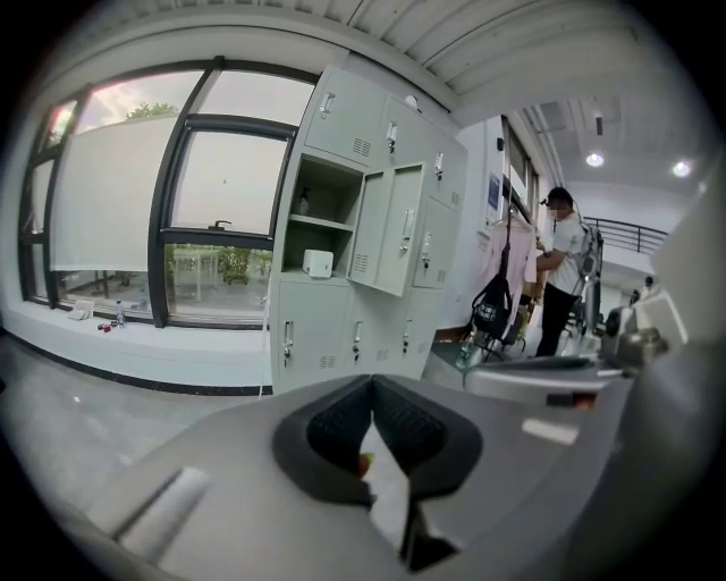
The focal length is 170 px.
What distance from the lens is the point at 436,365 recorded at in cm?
122.6

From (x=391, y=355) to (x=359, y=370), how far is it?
189mm

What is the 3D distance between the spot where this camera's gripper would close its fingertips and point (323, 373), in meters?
0.70

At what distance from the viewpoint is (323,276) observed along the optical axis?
60.0 centimetres

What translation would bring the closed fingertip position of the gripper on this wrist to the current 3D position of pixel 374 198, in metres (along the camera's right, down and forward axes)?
(0.027, -0.380, 0.450)

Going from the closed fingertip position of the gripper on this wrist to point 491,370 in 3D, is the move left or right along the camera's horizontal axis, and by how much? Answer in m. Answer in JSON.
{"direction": "right", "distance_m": 0.071}

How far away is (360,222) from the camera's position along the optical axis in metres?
0.61

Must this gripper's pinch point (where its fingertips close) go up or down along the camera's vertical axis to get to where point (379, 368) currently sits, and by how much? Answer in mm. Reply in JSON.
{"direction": "down", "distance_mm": 351}

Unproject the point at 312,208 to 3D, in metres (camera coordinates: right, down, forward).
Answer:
(-0.285, -0.447, 0.855)

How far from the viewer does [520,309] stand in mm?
1240

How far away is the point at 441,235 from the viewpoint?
80.8 centimetres

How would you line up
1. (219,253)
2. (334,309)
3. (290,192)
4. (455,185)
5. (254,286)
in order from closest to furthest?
(290,192) < (334,309) < (455,185) < (219,253) < (254,286)

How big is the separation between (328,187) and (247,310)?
3.587ft

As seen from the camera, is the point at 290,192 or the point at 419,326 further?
the point at 419,326

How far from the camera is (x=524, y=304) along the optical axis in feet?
4.09

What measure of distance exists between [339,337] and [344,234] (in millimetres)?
467

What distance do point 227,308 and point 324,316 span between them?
1.04m

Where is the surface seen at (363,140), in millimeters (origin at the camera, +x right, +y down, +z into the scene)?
(-6, -577, 531)

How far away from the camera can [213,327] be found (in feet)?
3.30

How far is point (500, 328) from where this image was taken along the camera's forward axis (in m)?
1.12

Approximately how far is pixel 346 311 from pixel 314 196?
649mm

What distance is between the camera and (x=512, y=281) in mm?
1093

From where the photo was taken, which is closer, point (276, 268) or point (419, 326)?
point (276, 268)

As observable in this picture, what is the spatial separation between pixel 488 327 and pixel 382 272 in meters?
1.15

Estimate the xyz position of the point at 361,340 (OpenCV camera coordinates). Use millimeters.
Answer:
(-17, 226, 746)

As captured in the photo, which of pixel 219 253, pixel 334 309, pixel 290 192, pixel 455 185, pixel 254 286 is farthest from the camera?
pixel 254 286

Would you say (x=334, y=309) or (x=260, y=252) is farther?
(x=260, y=252)
